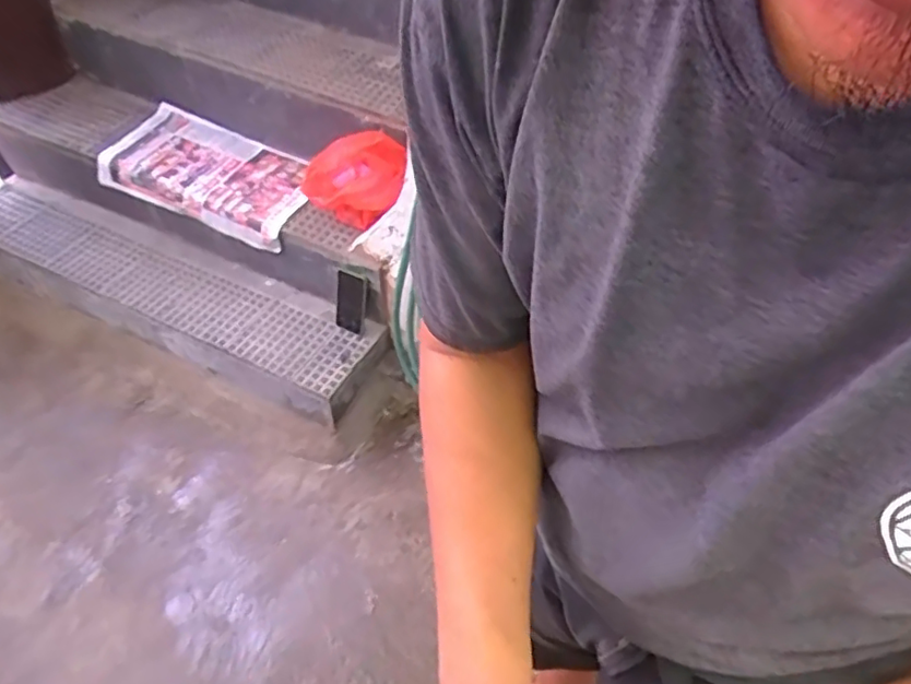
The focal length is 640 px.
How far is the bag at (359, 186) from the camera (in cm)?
144.3
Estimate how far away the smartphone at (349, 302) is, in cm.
155.4
